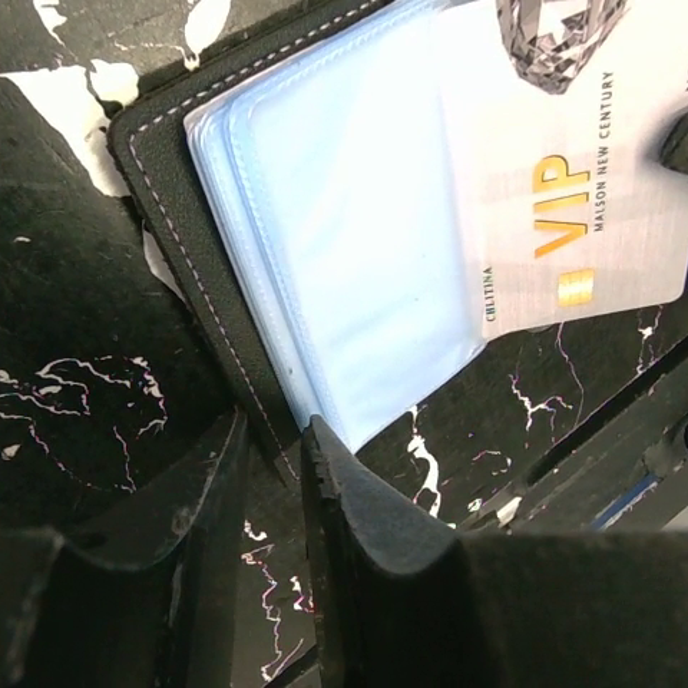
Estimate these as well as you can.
The white credit card @ (574, 171) sits on which side of the fingers, left or right?
=> right
Would the gripper still be short of the white credit card @ (574, 171) after advancing 18 mm in the direction it points? (yes/no)
=> Yes.
